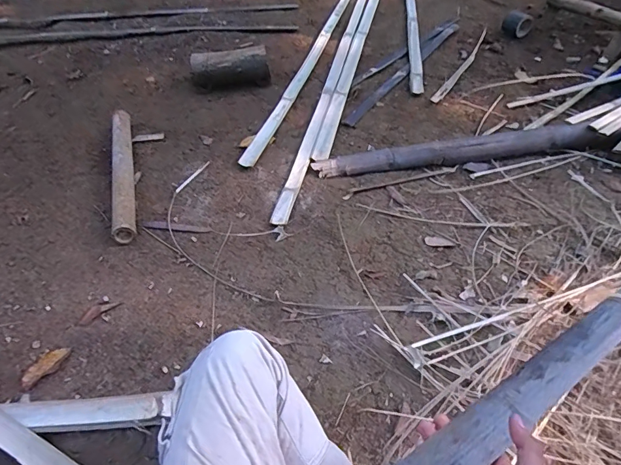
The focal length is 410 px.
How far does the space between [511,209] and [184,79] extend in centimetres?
136.2

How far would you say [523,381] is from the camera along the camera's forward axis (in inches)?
18.65

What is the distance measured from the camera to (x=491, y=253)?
3.192ft

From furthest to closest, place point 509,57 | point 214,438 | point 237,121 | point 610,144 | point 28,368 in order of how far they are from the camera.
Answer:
point 509,57
point 237,121
point 610,144
point 28,368
point 214,438

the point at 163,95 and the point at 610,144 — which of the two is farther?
the point at 163,95

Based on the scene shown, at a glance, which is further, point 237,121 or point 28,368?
point 237,121

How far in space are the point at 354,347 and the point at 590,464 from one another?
1.385 ft

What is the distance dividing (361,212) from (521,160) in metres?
0.52

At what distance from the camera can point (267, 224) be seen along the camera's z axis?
1096 millimetres

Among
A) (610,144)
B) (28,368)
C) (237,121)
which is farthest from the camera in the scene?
(237,121)

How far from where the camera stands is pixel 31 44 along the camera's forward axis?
2059 millimetres

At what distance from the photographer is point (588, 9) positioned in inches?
65.19

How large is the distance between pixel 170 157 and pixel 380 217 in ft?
2.28

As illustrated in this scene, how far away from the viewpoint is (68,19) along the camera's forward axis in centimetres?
218.0

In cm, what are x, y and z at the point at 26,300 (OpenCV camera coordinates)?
(-65.6, 15.8, 95.3)

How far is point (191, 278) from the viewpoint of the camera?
3.217 feet

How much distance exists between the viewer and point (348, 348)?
84.2cm

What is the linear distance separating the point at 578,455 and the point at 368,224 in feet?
2.06

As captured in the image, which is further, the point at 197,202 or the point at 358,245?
the point at 197,202

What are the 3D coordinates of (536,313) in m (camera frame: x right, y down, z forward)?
(0.454, 0.164, 0.829)

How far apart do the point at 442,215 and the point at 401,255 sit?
18.6cm

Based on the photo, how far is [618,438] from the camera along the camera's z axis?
26.83 inches

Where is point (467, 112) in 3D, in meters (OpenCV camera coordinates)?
(0.545, -0.418, 1.430)
